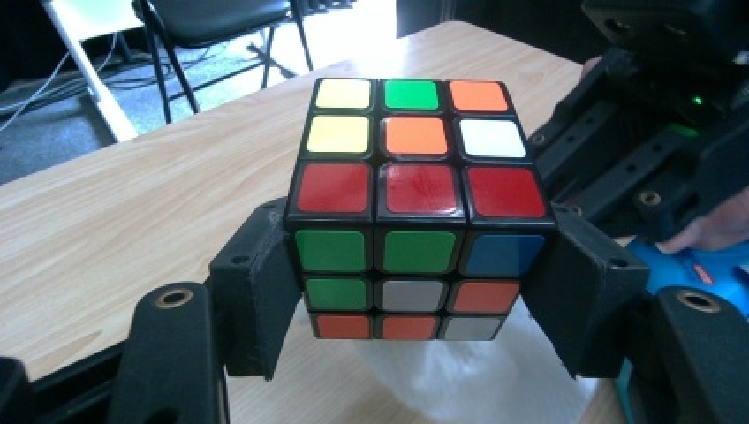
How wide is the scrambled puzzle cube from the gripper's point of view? Best guess: 2.0 inches.
